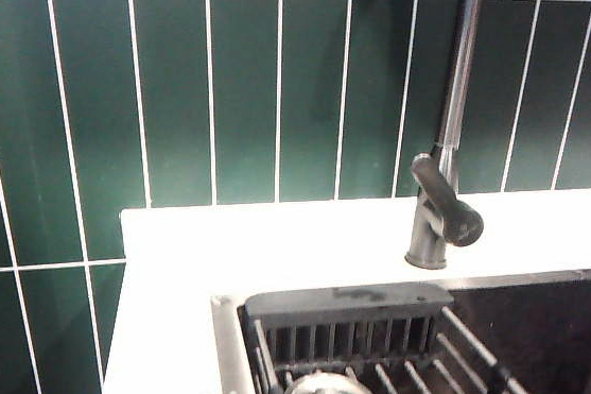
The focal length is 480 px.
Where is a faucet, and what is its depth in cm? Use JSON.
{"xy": [445, 220], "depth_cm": 48.1}
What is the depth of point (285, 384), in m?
0.471
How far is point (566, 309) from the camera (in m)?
0.545
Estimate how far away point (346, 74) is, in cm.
55.7
